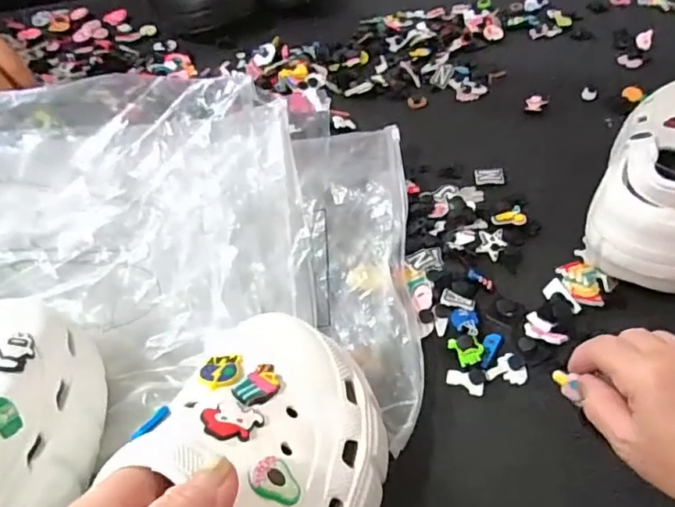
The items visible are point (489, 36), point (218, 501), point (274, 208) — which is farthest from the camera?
point (489, 36)

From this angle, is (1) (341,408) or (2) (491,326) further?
(2) (491,326)

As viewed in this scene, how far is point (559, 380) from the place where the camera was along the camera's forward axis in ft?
1.181

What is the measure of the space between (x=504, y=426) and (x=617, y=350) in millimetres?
91

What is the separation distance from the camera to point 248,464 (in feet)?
0.834

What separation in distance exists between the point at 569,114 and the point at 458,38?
0.192 metres

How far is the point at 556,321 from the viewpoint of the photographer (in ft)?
1.338

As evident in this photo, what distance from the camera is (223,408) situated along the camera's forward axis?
27.8 cm

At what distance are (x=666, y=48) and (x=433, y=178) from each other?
0.408 meters

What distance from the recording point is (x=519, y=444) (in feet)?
1.170

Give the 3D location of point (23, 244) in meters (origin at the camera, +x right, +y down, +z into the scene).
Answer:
(-0.227, -0.005, 0.431)

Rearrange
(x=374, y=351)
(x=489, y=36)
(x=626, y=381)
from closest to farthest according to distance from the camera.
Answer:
(x=626, y=381), (x=374, y=351), (x=489, y=36)

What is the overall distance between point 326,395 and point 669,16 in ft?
2.571

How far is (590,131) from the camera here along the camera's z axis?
60.0 cm

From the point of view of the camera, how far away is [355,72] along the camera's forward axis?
0.693 m

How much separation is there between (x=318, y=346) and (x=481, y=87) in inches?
18.23

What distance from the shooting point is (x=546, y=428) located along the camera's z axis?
36.0 centimetres

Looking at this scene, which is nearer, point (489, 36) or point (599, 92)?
point (599, 92)

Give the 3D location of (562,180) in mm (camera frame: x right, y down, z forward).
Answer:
(218, -70, 541)

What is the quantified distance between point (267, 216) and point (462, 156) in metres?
0.230

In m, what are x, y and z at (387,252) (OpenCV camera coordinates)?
(0.040, 0.000, 0.446)

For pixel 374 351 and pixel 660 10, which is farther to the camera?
pixel 660 10

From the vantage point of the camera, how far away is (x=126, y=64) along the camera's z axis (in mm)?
701
